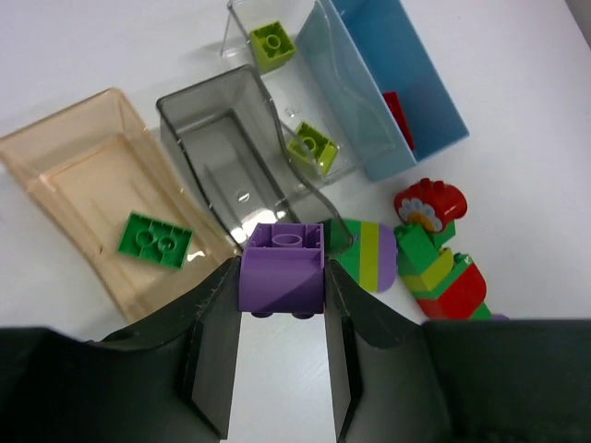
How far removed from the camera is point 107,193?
28.1 cm

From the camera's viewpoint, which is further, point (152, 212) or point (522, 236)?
point (522, 236)

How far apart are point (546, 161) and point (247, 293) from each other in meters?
0.501

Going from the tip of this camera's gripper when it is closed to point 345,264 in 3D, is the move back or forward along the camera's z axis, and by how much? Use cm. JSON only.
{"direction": "forward", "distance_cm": 16.4}

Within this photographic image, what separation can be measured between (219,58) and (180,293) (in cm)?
21.2

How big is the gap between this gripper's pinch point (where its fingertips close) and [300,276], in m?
0.018

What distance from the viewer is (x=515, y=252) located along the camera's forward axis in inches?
17.03

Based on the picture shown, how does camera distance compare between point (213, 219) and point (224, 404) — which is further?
point (213, 219)

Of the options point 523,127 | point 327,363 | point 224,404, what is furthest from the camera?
point 523,127

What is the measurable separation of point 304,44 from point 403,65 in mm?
100

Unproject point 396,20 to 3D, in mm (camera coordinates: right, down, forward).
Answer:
(92, -190, 338)

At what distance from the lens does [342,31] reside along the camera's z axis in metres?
0.301

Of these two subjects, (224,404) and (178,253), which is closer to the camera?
(224,404)

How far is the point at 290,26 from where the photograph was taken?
0.362 meters

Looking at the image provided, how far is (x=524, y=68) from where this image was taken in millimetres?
488

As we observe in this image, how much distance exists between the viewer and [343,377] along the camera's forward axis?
82 mm

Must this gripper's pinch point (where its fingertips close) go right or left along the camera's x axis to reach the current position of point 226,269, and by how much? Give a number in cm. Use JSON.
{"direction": "left", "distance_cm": 1.9}

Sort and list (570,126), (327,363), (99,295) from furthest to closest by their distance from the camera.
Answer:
(570,126) → (327,363) → (99,295)

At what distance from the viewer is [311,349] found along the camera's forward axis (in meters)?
0.323

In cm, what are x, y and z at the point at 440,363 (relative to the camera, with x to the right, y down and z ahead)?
(1.4, 1.4, 3.5)

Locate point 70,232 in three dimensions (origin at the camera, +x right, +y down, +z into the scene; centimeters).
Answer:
(-17.0, 0.8, 26.7)

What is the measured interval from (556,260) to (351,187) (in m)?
0.304

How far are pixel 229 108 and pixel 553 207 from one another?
43.0 centimetres

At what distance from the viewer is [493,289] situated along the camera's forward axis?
1.349 ft

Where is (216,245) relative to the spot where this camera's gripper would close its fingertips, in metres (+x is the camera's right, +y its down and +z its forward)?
(-0.063, 0.001, 0.155)

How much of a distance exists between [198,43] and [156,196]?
0.478ft

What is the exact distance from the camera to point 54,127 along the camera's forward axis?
22.7 cm
